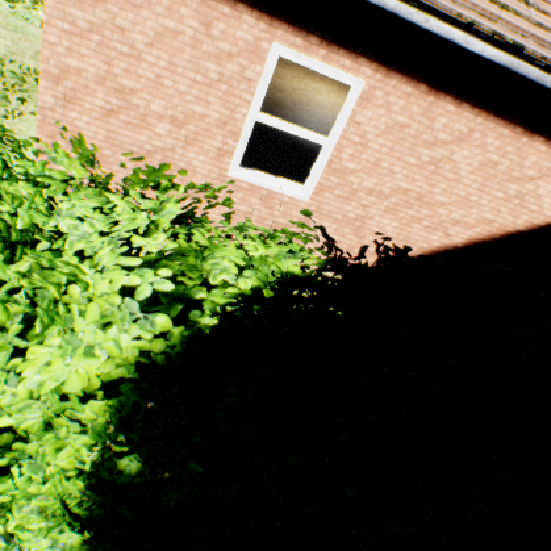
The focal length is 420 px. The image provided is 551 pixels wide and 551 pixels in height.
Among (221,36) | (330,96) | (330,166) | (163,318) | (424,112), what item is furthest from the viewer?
(330,96)

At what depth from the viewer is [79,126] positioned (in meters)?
4.62

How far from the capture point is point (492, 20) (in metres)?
3.59

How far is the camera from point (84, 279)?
173 cm

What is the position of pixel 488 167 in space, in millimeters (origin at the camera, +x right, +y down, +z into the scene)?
(2576, -1308, 4765)

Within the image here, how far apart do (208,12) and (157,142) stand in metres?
1.52

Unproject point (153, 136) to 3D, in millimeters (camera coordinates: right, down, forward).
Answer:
(-1353, -1578, 4658)

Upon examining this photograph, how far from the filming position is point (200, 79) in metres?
4.21

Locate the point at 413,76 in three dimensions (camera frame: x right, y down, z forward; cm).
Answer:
(146, -209, 410)

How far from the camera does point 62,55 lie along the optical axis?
4.12 meters

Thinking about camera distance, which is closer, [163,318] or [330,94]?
[163,318]

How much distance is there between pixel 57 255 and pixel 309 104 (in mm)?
10699

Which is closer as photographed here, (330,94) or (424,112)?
(424,112)

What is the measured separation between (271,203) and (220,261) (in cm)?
320

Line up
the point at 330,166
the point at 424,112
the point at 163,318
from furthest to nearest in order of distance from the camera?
the point at 330,166
the point at 424,112
the point at 163,318

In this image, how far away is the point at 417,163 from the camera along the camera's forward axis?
476 centimetres

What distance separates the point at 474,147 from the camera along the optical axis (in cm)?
460

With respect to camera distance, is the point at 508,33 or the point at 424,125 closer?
the point at 508,33

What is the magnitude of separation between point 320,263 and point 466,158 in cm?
341

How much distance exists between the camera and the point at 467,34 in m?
3.66

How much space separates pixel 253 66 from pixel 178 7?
86cm

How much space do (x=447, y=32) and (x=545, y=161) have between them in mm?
2259

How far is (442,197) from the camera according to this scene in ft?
16.6
